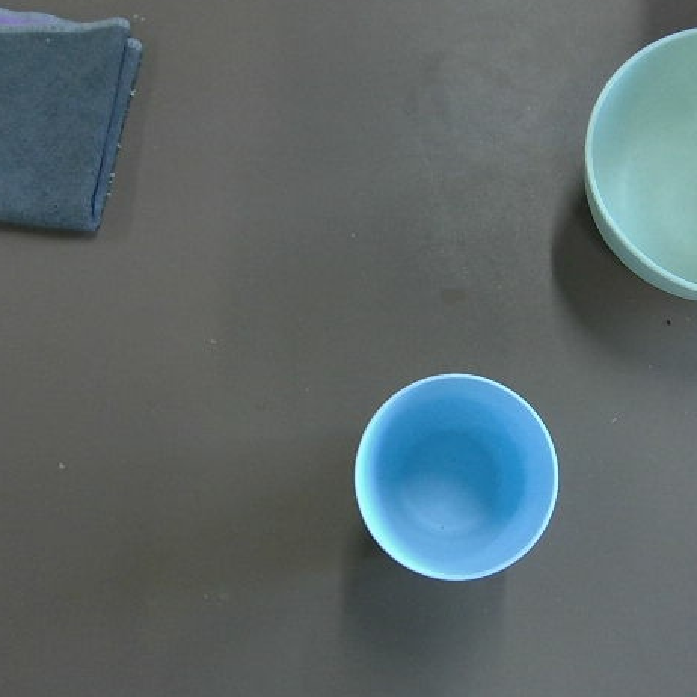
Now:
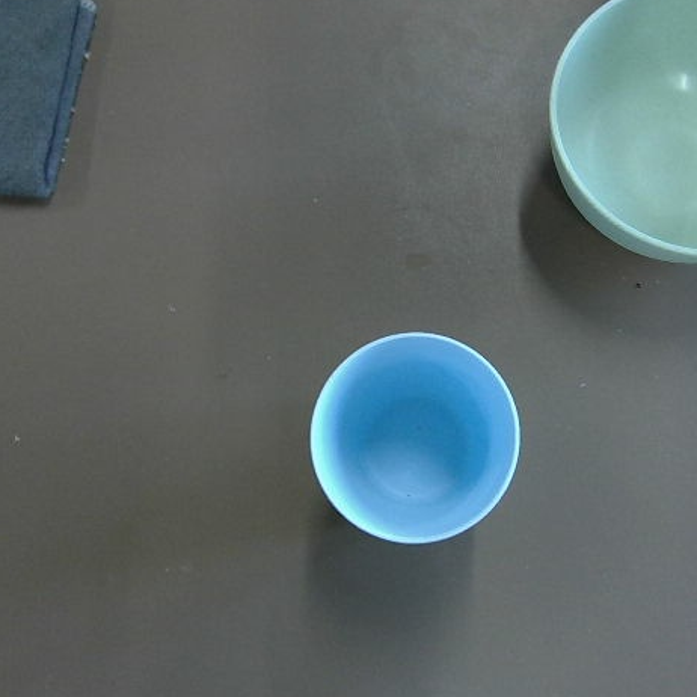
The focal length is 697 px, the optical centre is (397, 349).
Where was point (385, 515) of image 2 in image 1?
[422, 549]
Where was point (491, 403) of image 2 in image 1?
[528, 442]
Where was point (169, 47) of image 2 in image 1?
[212, 85]
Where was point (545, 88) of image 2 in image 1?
[577, 128]
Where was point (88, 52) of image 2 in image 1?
[133, 89]
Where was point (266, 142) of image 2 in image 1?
[305, 179]
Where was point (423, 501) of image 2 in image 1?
[456, 533]
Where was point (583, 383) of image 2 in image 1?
[614, 419]
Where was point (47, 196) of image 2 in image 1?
[94, 230]
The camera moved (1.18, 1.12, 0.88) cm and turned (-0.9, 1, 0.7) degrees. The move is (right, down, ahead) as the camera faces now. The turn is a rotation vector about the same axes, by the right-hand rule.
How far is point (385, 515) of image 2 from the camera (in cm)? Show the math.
Same point in image 1: (422, 549)
Lens distortion: small
Without the rotation = (422, 549) rotated by (0.9, -1, -0.7) degrees = (412, 537)
Parallax in x = 412 - 385 = 27 px
Pixels from centre = 412 - 397 = 15 px
Depth = (focal length * move right - pixels from centre * move ahead) / parallax = (697 * 1.18 - 15 * 0.88) / 27 = (822.46 - 13.2) / 27 = 809.26 / 27 = 30.0 cm
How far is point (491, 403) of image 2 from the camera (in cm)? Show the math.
Same point in image 1: (528, 442)
Lens distortion: small
Without the rotation = (528, 442) rotated by (0.9, -1, -0.7) degrees = (516, 429)
Parallax in y = 429 - 403 = 26 px
Pixels from centre = 429 - 349 = 80 px
Depth = (focal length * move down - pixels from centre * move ahead) / parallax = (697 * 1.12 - 80 * 0.88) / 26 = (780.64 - 70.4) / 26 = 710.24 / 26 = 27.3 cm
